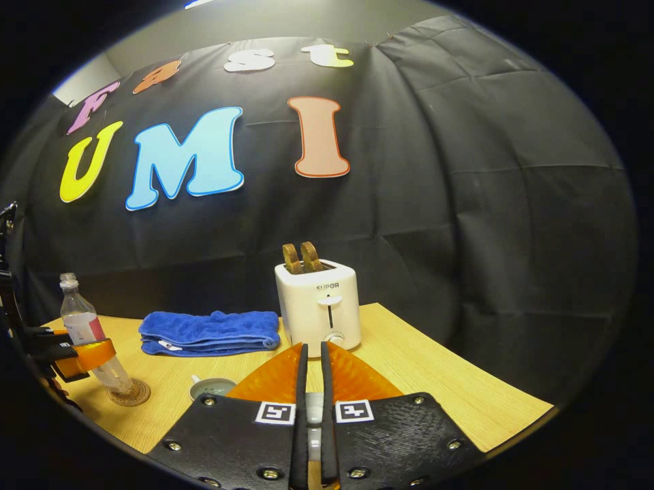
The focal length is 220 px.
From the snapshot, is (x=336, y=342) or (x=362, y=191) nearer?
(x=336, y=342)

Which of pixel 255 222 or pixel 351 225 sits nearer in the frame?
pixel 255 222

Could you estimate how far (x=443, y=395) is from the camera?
17.2 centimetres

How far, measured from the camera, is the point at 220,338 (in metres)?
0.34

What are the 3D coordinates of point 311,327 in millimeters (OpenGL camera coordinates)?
(-22, -142, -310)

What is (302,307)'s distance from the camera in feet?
1.01

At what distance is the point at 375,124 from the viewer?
1.975ft

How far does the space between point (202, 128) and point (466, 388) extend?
0.83m

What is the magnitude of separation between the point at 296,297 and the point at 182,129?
61.4 centimetres

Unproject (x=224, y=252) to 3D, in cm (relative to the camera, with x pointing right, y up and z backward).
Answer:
(-25.0, -2.1, -48.9)

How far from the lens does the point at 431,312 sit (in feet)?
1.71

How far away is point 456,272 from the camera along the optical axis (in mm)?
474

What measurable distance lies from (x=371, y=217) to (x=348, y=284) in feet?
1.08

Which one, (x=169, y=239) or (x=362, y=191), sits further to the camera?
(x=362, y=191)

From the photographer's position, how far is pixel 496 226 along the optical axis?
0.38 meters

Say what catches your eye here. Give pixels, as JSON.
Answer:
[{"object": "coaster", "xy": [131, 396]}, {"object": "teapot lid", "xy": [314, 412]}]

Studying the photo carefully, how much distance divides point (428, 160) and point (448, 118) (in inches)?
7.06

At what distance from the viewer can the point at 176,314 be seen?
42.6cm
